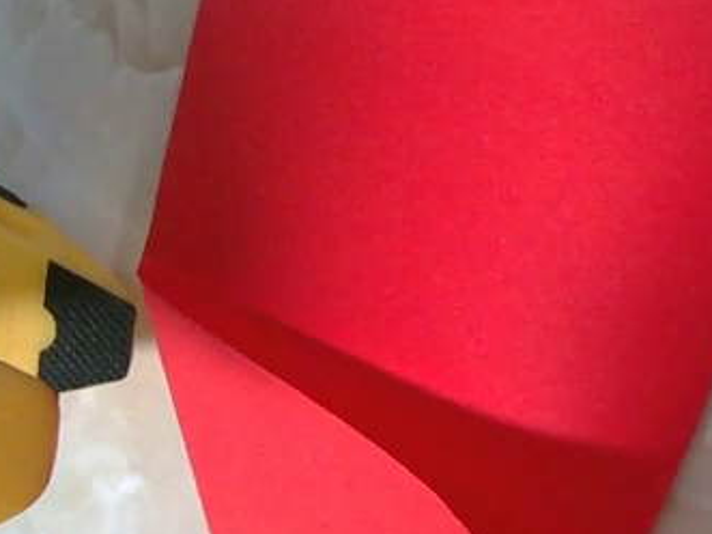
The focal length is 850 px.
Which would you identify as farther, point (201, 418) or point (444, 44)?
point (201, 418)

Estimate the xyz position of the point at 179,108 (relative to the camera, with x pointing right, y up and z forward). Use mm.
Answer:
(-31, 28, 162)

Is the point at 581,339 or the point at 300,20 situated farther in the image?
the point at 300,20

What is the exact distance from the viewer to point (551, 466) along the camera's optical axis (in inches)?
4.40

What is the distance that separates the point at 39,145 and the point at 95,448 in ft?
0.21

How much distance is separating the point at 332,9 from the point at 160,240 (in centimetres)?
5.4

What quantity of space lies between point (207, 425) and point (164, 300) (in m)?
0.03

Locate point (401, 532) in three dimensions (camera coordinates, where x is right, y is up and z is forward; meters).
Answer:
(0.007, -0.040, 0.127)

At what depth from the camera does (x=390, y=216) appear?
0.13 meters

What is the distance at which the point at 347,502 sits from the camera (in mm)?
133

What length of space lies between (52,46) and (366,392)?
0.347ft

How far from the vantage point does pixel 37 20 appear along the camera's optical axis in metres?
0.19

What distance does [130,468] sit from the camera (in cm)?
16.9

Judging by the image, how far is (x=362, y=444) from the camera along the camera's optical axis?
0.433ft

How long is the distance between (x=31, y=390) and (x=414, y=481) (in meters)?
0.05

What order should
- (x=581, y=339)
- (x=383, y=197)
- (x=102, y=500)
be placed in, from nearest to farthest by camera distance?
(x=581, y=339), (x=383, y=197), (x=102, y=500)

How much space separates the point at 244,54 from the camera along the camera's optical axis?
0.494 feet

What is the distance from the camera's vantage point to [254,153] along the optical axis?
0.15 meters

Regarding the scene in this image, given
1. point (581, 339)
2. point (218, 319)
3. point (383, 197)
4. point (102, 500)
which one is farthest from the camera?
point (102, 500)

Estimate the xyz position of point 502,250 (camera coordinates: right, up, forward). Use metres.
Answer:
(0.021, 0.002, 0.118)

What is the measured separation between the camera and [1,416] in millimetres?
102

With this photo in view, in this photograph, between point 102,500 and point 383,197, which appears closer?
point 383,197

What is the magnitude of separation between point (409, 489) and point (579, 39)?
69 mm
